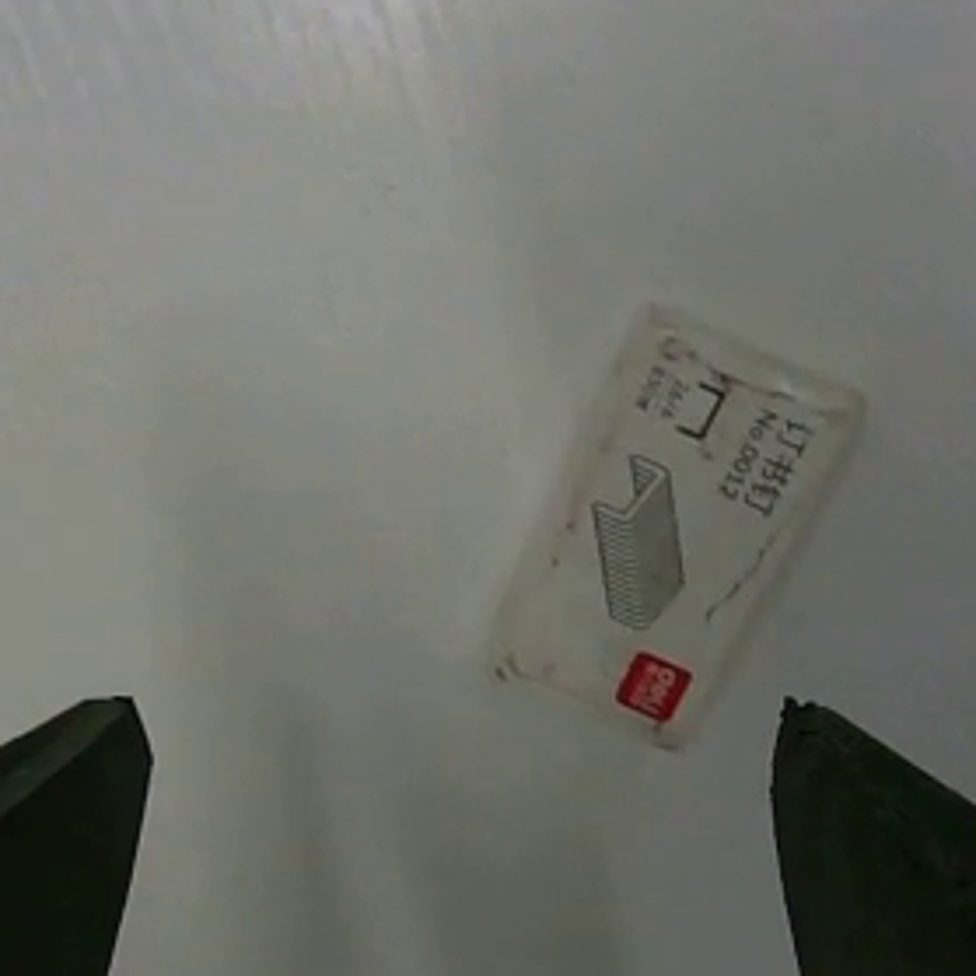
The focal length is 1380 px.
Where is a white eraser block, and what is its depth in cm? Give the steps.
Pixel: (711, 449)
Edge pixels: (595, 704), (755, 350)
Span in pixels = √((755 − 595)² + (704 − 350)²) = 388 px
Actual span ≈ 5.7 cm
Depth = focal length × actual span ÷ span in pixels = 1380 × 5.7 ÷ 388 = 20.3 cm
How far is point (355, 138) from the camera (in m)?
0.179
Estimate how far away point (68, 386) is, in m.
0.191
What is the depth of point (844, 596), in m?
0.200
